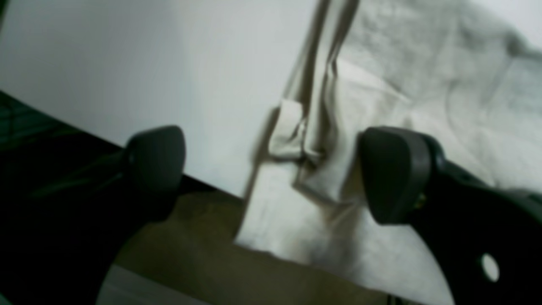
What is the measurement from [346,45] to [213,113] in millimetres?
77

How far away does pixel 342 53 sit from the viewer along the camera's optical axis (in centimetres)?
11.4

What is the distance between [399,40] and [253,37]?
2.83 inches

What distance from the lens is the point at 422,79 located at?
0.112 metres

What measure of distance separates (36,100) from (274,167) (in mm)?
152

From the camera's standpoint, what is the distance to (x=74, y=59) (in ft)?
0.425

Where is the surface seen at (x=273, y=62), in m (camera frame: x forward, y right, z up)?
(0.119, -0.001, 0.048)

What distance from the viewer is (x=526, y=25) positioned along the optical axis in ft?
0.340

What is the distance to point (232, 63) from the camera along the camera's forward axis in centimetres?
12.1

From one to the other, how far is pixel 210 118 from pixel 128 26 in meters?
0.065

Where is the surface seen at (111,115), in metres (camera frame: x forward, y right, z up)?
(0.135, -0.097, 0.023)

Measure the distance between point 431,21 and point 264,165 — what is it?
10.6 cm

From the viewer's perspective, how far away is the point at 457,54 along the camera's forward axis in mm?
109

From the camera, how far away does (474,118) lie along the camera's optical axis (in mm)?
104

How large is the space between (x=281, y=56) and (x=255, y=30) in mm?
18

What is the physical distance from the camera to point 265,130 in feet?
0.419

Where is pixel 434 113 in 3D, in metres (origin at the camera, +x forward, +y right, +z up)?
(0.105, 0.072, 0.019)

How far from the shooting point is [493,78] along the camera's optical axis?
0.107 m
